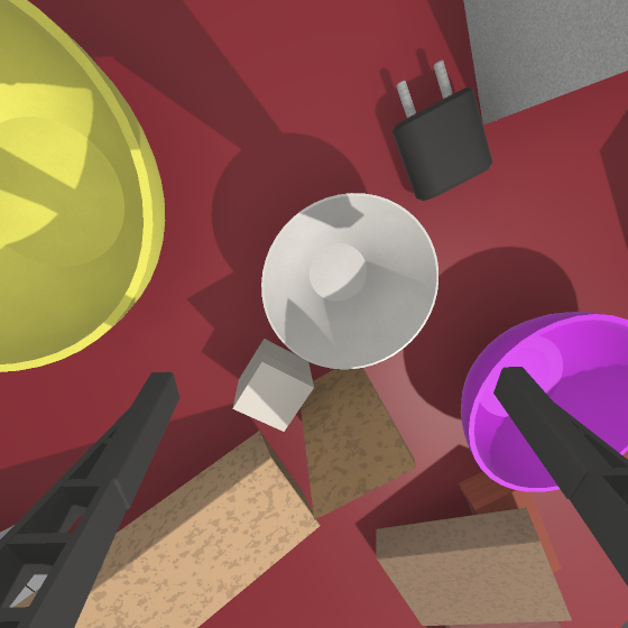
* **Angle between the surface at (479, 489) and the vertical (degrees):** 0
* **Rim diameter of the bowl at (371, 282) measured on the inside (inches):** 3.1
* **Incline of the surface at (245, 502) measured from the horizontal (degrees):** 17
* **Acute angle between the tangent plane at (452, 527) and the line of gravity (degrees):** 0
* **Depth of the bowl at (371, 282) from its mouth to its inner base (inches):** 1.4
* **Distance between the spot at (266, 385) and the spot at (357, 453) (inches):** 2.3
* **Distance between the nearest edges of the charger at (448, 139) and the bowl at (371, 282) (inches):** 1.1
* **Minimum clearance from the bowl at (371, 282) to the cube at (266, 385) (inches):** 0.7
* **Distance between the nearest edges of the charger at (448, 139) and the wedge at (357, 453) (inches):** 3.8
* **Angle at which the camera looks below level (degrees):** 71
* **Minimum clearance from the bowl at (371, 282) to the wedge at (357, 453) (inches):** 0.6
